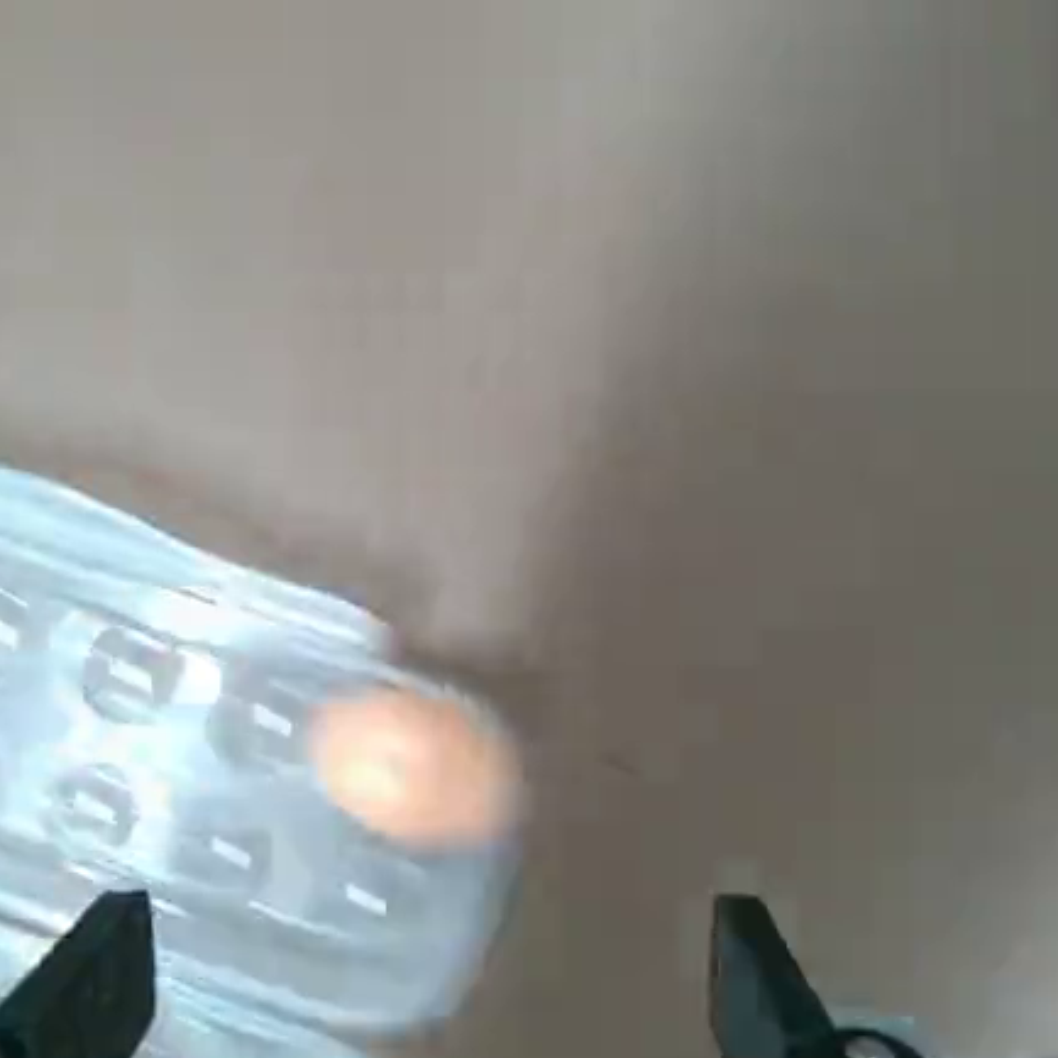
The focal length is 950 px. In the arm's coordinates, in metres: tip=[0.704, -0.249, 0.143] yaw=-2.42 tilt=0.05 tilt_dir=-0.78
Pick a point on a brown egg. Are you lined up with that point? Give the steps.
Brown egg: at (404, 758)
Spot straight below the gripper: (464, 760)
Gap right in the image ≈ -0.016 m
Gap up in the image ≈ 0.000 m
Image right, in the arm's axes = (cos(yaw), sin(yaw)) = (cos(-2.42), sin(-2.42)) = (-0.751, -0.661)
Image up, in the arm's axes = (-sin(yaw), cos(yaw)) = (0.661, -0.751)
Move = gap right × image right + gap up × image up = -0.016 × (-0.751, -0.661) + 0.000 × (0.661, -0.751) = (0.012, 0.011) m
New position = tip + move = (0.704, -0.249) + (0.012, 0.011) = (0.716, -0.238) m
Distance to move = √(0.012² + 0.011²) = 0.016 m
Lined up (within 0.02 m)? 0.016 < 0.02, so yes
